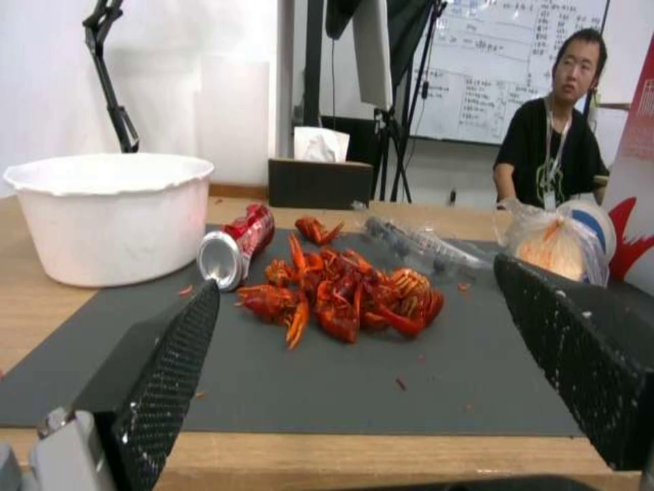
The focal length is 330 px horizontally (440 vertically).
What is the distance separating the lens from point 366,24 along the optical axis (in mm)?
1339

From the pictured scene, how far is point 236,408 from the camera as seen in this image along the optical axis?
9.76 inches

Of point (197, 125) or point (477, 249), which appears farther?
point (197, 125)

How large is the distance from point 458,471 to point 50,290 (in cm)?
43.2

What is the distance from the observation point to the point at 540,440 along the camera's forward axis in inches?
9.58

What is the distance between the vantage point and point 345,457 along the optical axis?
8.68 inches

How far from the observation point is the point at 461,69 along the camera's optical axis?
2.433 metres

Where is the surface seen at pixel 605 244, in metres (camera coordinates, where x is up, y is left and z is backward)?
(0.005, -0.406, -0.481)

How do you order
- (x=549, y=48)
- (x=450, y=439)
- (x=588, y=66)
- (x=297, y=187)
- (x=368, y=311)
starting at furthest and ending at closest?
(x=549, y=48) → (x=588, y=66) → (x=297, y=187) → (x=368, y=311) → (x=450, y=439)

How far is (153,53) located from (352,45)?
77.30 inches

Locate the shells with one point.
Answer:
(348, 299)

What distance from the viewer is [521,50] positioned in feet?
7.973

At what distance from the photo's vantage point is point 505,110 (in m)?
2.527

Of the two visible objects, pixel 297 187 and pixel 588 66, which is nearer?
pixel 297 187

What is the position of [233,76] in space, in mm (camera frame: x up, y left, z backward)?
(280, 203, -718)

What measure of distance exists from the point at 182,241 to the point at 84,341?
0.476ft

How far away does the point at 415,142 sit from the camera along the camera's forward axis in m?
2.727

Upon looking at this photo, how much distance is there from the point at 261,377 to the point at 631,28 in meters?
3.472
